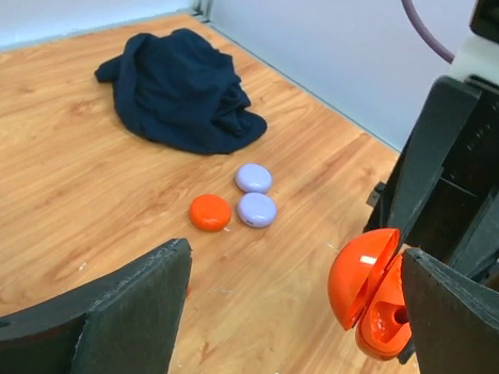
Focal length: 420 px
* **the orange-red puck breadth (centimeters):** 5
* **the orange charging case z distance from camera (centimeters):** 16
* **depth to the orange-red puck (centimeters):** 49
